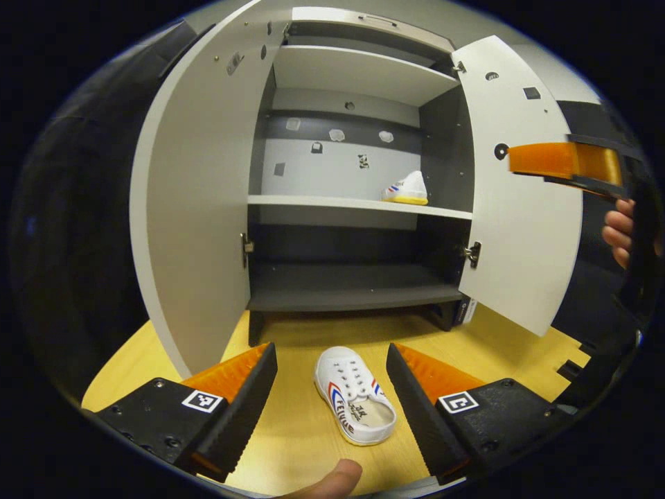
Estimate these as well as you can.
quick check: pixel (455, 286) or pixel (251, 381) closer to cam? pixel (251, 381)
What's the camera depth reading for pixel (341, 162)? about 58.3 cm
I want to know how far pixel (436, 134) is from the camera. about 50.0 cm
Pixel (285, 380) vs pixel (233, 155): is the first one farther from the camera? yes
